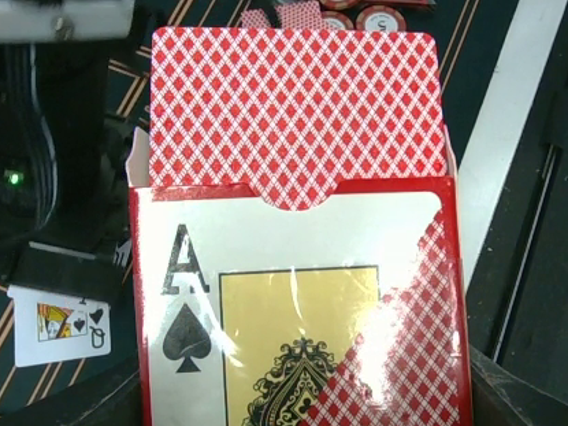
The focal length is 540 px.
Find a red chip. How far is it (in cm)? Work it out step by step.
Position in the image: (378, 19)
Endpoints: (357, 18), (403, 18)
Span in the image = 403 - 357 = 46 px
Physical span: about 3.6 cm
Depth = focal length * physical span / span in the image = 540 * 3.6 / 46 = 42.3 cm
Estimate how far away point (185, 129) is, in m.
0.111
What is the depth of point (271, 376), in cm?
10.2
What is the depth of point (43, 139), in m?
0.199
